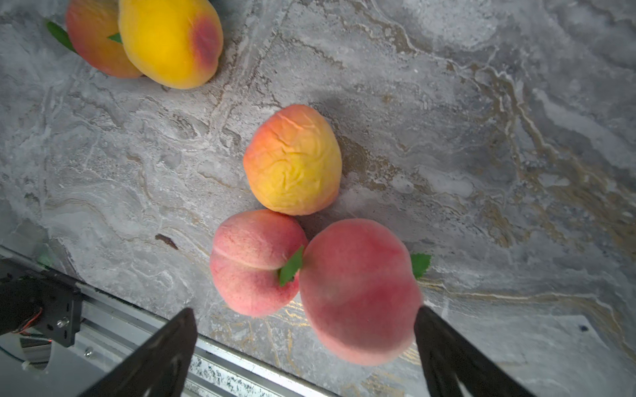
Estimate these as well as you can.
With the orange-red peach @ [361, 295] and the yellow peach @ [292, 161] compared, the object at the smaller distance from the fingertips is the orange-red peach.
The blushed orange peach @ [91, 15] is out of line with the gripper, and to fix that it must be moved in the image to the right.
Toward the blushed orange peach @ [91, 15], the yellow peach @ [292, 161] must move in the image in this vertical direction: up.
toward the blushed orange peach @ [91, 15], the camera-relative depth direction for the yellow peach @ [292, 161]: farther
